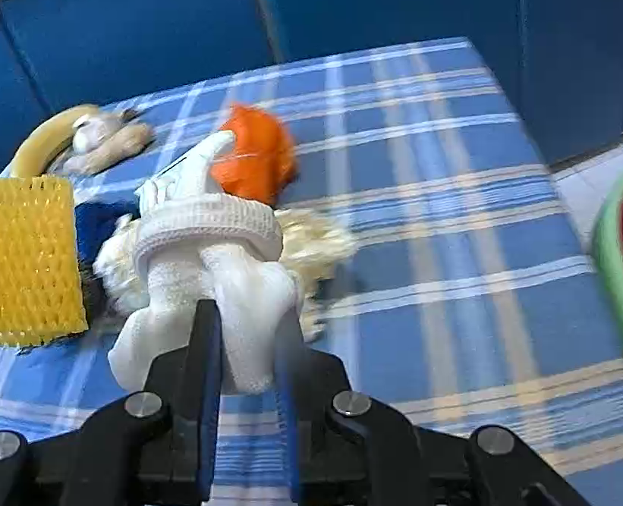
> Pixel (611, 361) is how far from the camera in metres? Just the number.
0.190
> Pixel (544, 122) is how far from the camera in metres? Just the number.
0.909
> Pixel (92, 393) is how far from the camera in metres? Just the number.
0.236
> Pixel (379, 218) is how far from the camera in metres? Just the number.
0.290
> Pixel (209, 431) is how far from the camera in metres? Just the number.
0.081
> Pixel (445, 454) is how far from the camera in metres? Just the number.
0.077
